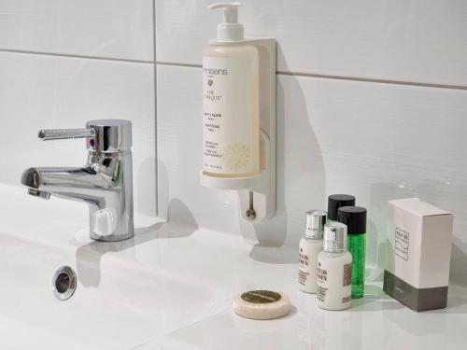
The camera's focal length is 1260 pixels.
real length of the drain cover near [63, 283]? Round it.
0.04m.

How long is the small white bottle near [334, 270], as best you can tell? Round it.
0.08m.

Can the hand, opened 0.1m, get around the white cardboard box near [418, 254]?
Yep.

